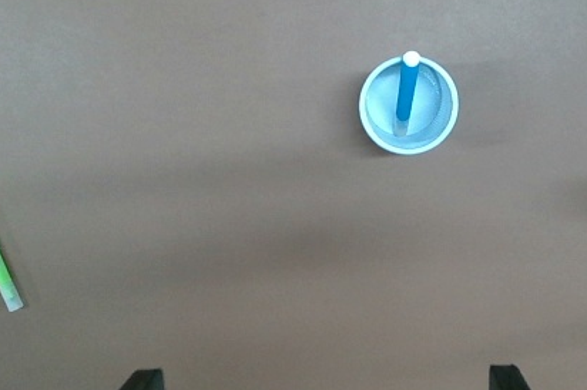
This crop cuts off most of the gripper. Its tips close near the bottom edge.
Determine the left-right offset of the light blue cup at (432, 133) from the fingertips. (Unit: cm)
To line the gripper up with the light blue cup at (432, 133), it needs to move 8.0 centimetres right.
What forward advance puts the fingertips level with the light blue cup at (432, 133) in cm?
Along where the gripper points, the separation between its tips and the light blue cup at (432, 133) is 37.8 centimetres.
